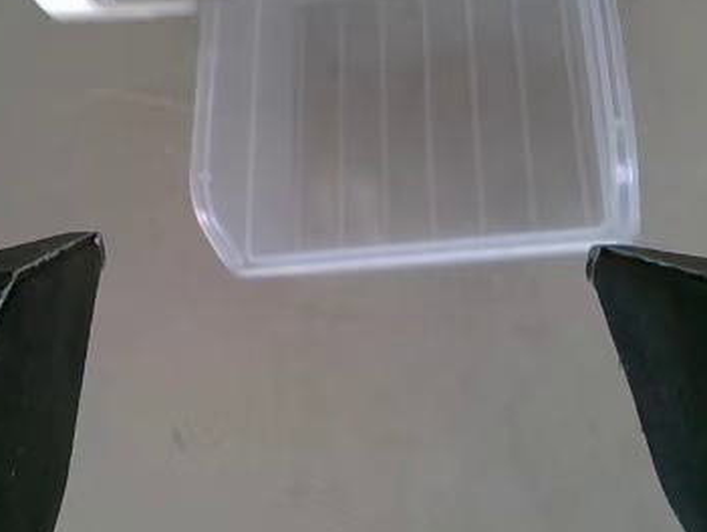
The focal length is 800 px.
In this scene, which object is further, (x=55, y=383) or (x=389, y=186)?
(x=389, y=186)

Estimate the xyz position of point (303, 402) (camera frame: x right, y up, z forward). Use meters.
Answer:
(-0.015, -0.040, 0.242)

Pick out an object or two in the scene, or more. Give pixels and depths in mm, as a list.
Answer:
- box (415,103): 251 mm

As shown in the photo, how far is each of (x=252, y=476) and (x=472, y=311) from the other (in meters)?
0.081

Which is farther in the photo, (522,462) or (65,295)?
(522,462)

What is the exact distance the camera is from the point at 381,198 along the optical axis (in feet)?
0.804

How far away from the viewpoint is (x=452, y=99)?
9.75 inches

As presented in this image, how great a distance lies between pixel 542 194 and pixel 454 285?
0.120 feet

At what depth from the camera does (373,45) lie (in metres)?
0.260

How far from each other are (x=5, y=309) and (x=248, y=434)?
18.0cm

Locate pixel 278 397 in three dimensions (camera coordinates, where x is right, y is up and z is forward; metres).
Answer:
(-0.023, -0.039, 0.244)

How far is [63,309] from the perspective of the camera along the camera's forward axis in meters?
0.086

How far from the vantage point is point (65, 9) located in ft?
0.525

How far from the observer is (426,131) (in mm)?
248

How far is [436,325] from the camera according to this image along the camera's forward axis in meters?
0.237

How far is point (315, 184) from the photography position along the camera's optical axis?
25.3cm

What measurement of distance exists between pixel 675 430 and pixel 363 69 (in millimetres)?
190
